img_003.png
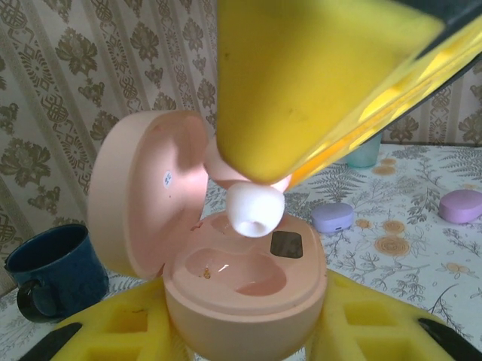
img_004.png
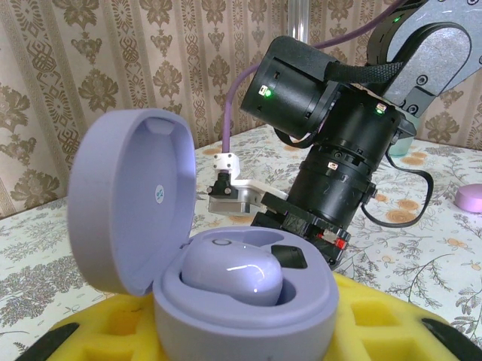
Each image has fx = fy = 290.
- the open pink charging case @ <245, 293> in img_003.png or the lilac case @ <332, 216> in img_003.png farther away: lilac case
